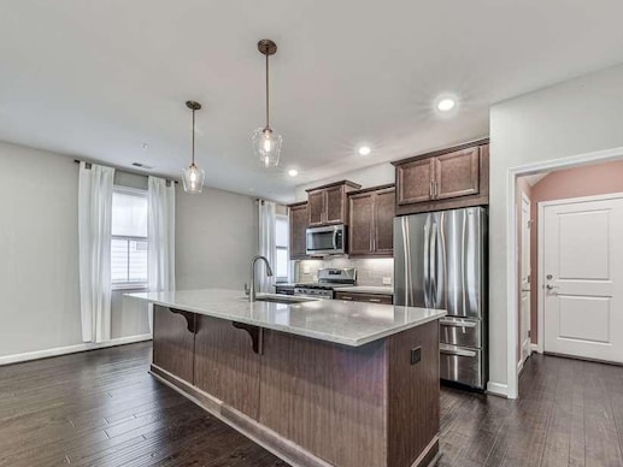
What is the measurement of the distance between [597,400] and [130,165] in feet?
20.5

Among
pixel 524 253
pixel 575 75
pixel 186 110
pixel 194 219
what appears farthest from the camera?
pixel 194 219

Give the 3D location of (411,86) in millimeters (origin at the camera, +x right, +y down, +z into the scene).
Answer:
(857, -1249, 2755)

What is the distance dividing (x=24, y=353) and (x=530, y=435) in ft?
18.0

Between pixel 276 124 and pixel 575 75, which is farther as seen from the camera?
pixel 276 124

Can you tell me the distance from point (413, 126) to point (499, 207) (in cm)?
128

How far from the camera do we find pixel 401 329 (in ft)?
5.00

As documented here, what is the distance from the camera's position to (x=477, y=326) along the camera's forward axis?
292 centimetres

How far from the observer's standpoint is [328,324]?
5.25ft

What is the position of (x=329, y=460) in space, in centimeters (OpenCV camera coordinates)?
(10, 130, 169)

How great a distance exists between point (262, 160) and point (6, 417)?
294 centimetres

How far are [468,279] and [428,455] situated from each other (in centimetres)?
173

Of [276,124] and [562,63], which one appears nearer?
[562,63]

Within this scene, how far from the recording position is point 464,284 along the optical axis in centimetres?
305

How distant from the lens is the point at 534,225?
4446 mm

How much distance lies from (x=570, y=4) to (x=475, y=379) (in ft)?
9.61

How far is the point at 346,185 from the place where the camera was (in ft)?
16.1

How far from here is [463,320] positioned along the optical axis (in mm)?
3006

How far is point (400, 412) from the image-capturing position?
161 cm

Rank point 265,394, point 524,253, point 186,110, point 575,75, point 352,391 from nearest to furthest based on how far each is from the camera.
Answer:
point 352,391 → point 265,394 → point 575,75 → point 186,110 → point 524,253

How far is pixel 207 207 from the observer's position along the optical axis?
19.8ft

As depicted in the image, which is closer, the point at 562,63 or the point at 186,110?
the point at 562,63

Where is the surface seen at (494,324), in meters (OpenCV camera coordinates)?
(1.74, 0.87, 2.89)
